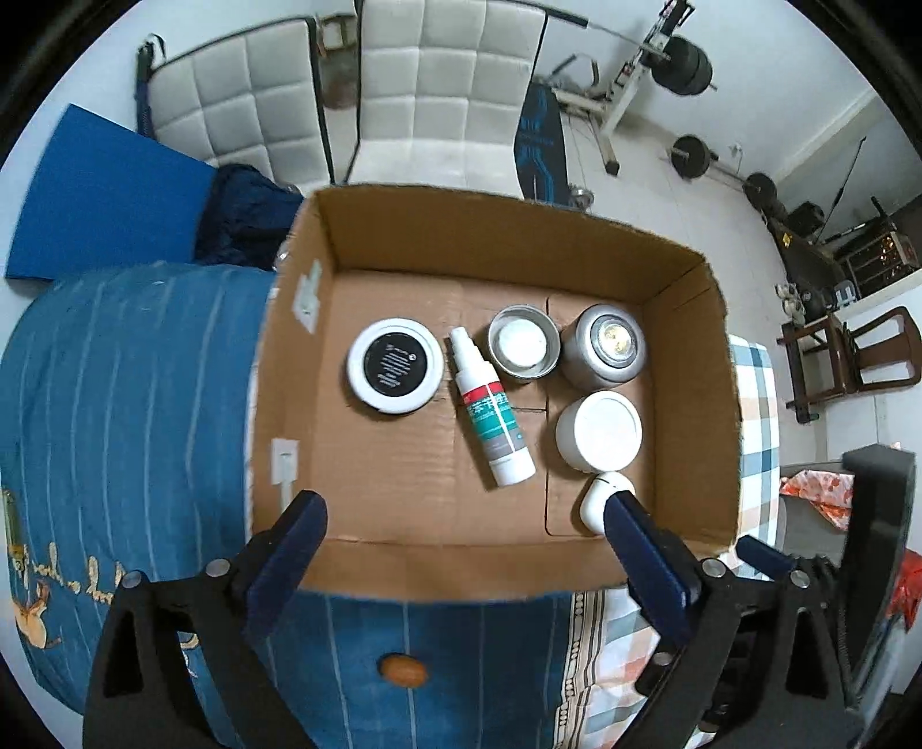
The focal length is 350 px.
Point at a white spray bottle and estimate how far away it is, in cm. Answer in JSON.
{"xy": [489, 415], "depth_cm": 26.1}
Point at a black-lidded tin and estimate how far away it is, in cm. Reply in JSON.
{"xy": [396, 364], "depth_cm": 25.5}
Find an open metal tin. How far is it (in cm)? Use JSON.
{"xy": [524, 344], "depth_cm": 28.1}
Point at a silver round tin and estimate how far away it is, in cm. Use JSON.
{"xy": [612, 344], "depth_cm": 25.8}
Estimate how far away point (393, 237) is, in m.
0.252
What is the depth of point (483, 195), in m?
0.210
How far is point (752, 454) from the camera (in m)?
0.332
